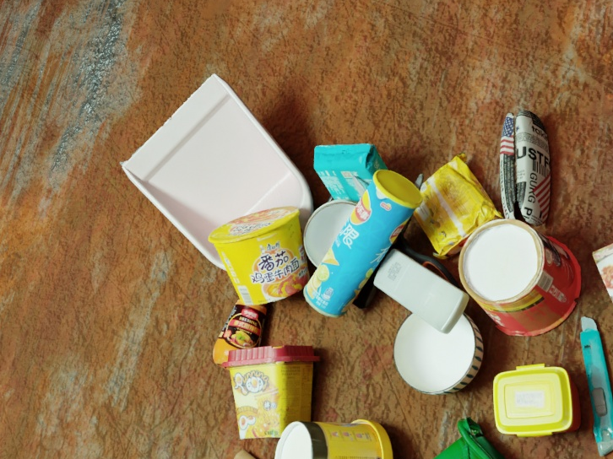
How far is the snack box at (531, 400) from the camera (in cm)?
91.0
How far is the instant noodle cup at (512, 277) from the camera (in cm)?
96.2
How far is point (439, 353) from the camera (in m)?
0.968
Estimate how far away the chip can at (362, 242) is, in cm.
103.8
